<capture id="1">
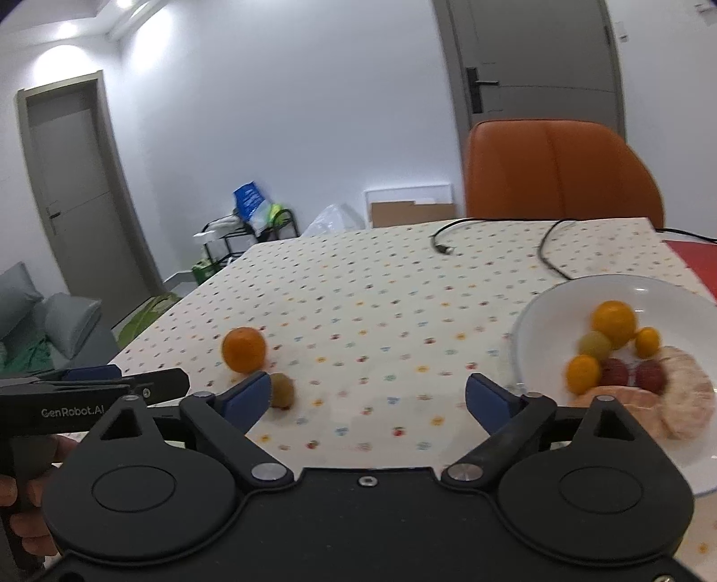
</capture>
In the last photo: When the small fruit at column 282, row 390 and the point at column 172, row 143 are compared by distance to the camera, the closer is the small fruit at column 282, row 390.
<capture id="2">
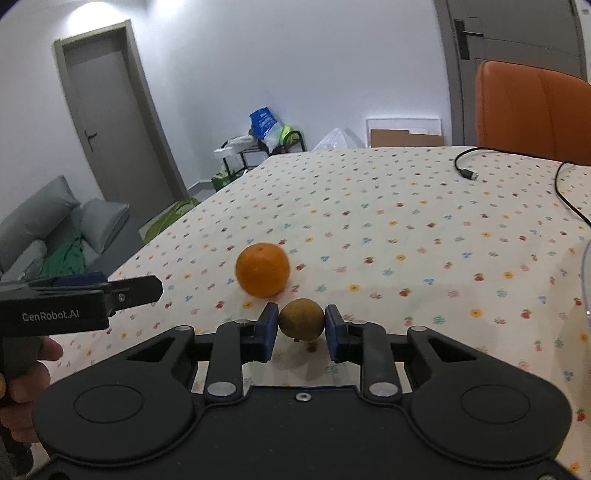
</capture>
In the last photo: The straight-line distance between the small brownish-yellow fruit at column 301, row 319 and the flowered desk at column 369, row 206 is 188 millimeters.
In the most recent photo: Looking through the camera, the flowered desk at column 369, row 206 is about 283 millimeters away.
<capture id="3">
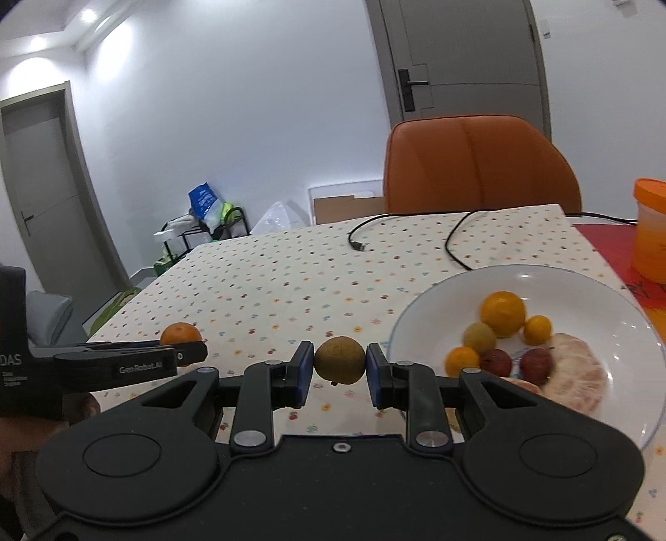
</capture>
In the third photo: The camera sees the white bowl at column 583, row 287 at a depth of 208 millimeters.
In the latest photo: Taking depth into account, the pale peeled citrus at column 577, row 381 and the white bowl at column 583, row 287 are 101 millimeters apart.
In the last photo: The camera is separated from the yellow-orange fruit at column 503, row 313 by 211 millimeters.
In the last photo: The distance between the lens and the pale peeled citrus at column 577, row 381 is 147 millimeters.
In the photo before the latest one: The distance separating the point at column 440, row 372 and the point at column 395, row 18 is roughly 1683 millimeters.
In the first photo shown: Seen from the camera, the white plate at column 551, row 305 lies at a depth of 227 millimeters.
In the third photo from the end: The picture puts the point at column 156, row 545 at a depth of 32 millimeters.
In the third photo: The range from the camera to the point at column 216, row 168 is 1831 millimeters.
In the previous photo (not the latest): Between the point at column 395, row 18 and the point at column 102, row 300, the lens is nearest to the point at column 102, row 300.
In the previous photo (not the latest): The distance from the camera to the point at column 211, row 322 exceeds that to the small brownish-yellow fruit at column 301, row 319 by 74 millimeters.
